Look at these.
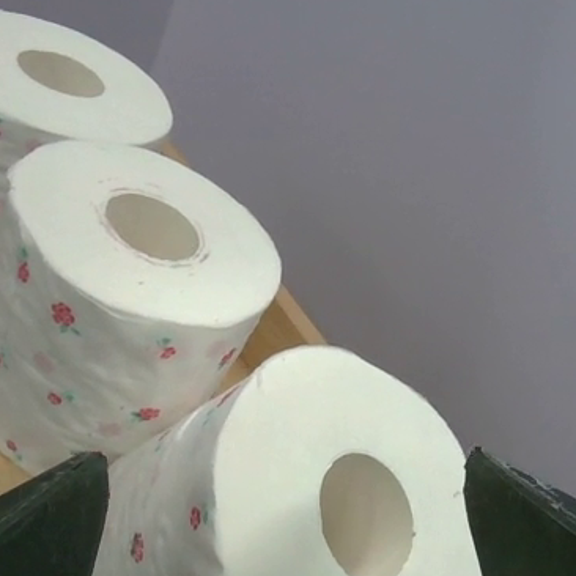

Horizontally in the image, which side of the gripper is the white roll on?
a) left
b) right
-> a
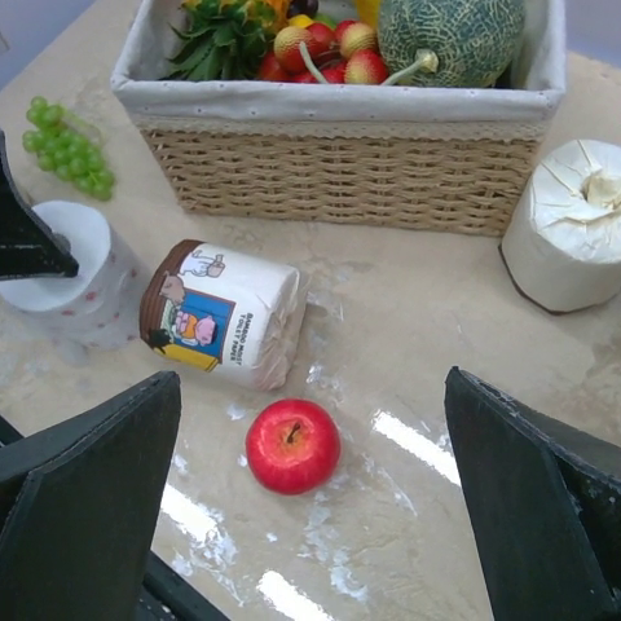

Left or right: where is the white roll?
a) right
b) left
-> a
